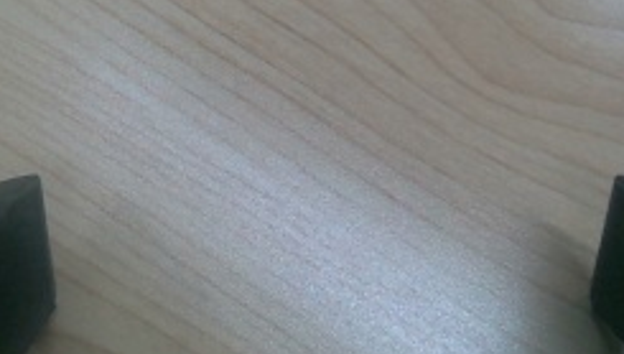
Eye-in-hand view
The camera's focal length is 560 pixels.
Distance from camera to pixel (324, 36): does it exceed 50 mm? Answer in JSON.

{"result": true}

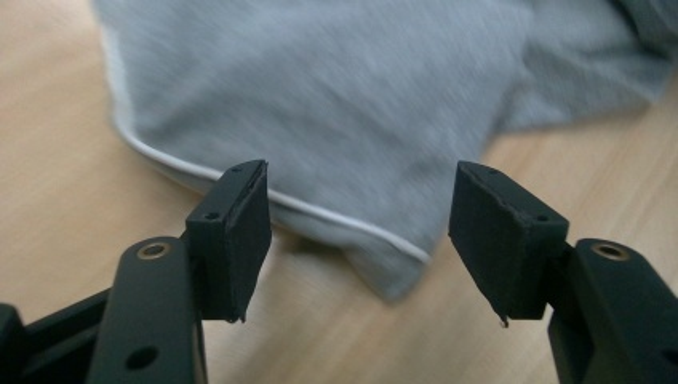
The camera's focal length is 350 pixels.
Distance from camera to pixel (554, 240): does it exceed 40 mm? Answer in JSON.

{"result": true}

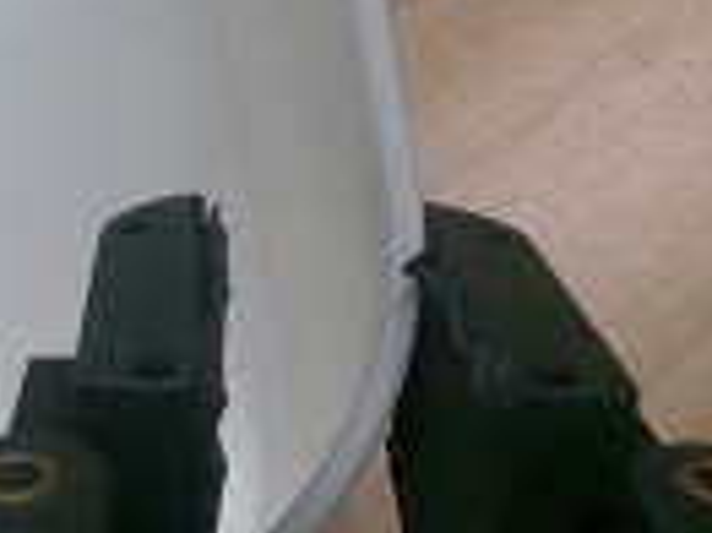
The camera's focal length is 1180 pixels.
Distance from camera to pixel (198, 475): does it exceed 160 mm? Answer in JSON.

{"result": false}

